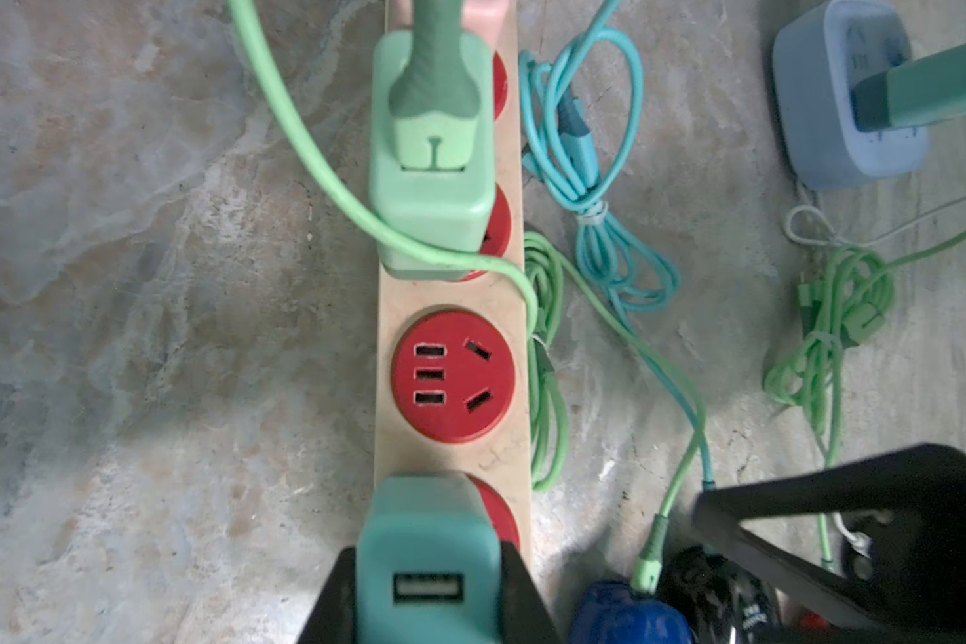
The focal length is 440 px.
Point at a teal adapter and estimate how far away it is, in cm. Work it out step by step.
Position in the image: (428, 553)
Endpoints: (355, 583), (501, 583)
Apparent span = 501 - 355 = 146 px
True span: about 2.7 cm
Depth = focal length * true span / apparent span = 440 * 2.7 / 146 = 8.1 cm
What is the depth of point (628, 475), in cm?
21.3
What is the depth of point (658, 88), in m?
0.231
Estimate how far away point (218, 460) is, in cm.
15.0
